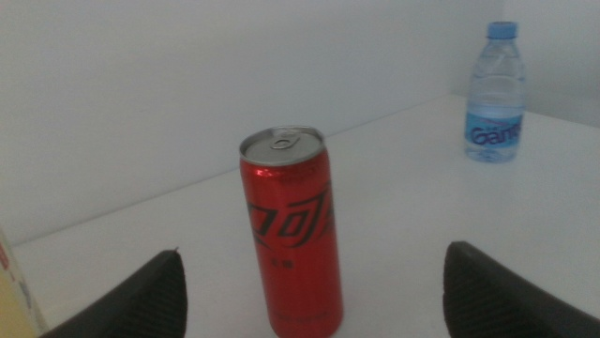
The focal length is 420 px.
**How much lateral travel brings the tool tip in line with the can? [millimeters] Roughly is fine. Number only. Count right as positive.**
-11

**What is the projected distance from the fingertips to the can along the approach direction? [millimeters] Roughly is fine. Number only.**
120

